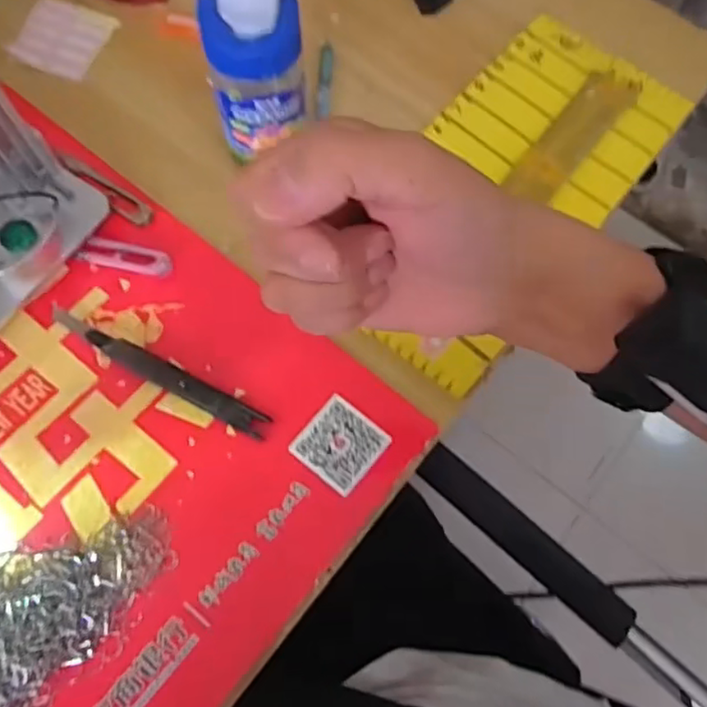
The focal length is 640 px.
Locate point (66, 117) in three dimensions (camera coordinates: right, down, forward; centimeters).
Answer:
(-23.6, -19.5, 53.5)

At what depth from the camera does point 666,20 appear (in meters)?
0.60

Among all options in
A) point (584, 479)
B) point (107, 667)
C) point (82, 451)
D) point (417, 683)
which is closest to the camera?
point (107, 667)

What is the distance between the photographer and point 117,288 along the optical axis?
48.7cm

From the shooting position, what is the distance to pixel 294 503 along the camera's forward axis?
0.43 m

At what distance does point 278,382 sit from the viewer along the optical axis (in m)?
0.46

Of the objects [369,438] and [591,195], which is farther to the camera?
[591,195]

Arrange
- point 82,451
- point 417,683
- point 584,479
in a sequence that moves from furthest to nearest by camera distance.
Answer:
point 584,479 → point 417,683 → point 82,451

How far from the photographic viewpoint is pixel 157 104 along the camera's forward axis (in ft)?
1.81

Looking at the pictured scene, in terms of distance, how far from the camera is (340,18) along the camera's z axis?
57.2 centimetres

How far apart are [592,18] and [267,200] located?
1.814 ft

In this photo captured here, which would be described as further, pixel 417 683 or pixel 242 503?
pixel 417 683

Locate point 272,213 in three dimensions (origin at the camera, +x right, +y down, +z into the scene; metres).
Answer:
(-0.027, -0.047, 0.214)

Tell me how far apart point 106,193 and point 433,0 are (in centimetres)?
35.0

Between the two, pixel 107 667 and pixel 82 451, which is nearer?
pixel 107 667

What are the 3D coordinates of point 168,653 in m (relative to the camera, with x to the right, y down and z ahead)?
(-0.112, 0.183, 0.404)

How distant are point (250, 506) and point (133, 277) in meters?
0.20

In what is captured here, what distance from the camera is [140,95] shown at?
55.2 cm

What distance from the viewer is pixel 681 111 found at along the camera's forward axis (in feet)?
1.78

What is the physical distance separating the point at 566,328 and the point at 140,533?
0.30 meters

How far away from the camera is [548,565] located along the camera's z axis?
53.8 cm

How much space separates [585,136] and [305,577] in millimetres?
410

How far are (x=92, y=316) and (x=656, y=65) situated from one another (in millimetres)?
562
